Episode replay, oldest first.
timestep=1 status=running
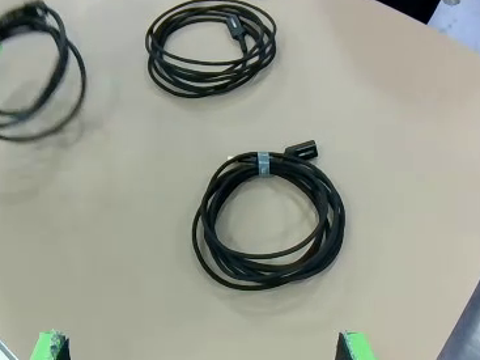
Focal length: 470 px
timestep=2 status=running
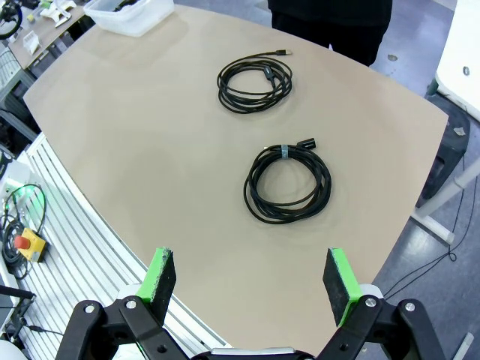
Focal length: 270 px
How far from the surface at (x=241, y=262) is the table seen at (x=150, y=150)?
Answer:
0.289 metres
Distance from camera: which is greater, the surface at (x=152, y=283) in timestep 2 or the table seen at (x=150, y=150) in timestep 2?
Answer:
The table seen at (x=150, y=150) in timestep 2
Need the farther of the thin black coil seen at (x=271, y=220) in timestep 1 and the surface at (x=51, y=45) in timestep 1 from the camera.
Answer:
The surface at (x=51, y=45) in timestep 1
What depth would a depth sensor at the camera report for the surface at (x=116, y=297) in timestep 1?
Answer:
0.425 metres
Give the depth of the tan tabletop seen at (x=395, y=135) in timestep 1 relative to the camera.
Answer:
0.487 metres
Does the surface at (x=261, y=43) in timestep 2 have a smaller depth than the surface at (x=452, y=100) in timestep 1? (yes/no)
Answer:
No
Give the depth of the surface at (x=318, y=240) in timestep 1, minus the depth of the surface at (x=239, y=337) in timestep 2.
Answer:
0.063 metres
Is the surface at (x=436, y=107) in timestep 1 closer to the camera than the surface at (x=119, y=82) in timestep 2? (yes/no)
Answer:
Yes
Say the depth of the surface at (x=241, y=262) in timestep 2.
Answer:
0.408 metres
